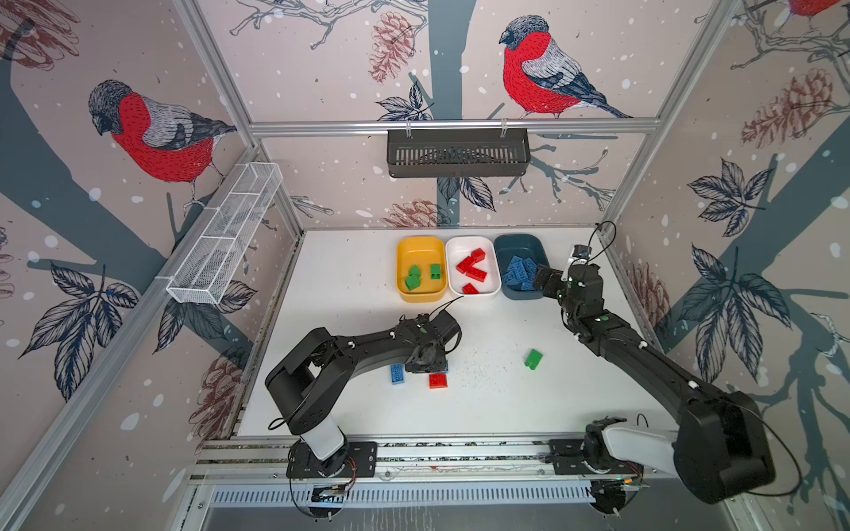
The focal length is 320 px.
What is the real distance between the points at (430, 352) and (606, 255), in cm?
81.4
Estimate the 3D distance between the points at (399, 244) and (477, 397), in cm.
53.9
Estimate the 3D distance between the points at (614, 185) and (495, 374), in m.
0.784
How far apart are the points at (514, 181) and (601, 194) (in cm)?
33.1
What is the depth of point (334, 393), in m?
0.455
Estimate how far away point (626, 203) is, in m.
1.149
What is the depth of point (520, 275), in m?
1.043
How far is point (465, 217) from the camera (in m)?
1.245
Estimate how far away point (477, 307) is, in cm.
101.3
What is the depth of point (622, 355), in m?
0.558
